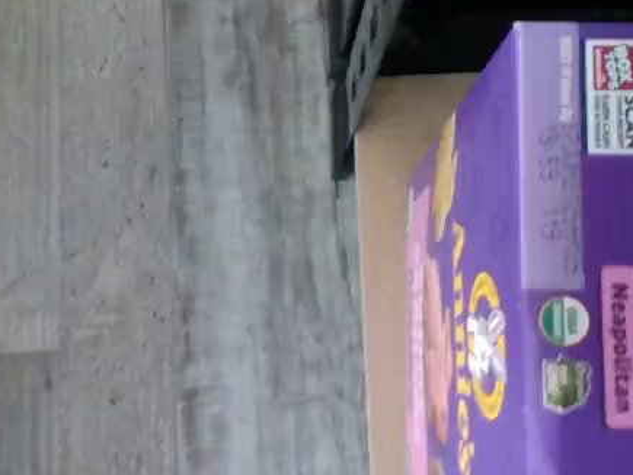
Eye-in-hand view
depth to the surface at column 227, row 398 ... 44 centimetres.
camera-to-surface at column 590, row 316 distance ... 18 centimetres.
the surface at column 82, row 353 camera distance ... 44 centimetres.
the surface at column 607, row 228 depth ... 18 centimetres.
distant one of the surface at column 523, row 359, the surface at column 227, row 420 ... The surface at column 227, row 420.
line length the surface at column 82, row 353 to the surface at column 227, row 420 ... 8 centimetres.
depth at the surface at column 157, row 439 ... 43 centimetres.
